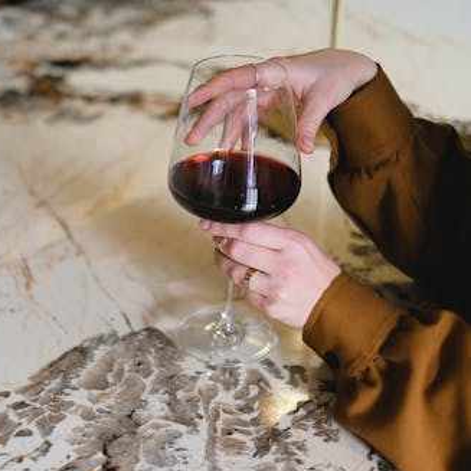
Prompt: Would you say the glass rim lies more than 20 inches from where the camera is? True or false?
Response: true

Prompt: Give me the range from the camera to the glass foot.
Response: 36.5 inches

Prompt: Please report the distance between the lens and the wine glass.
Response: 33.7 inches

Prompt: What distance is the surface at column 382, row 105 from the camera at?
Response: 38.7 inches

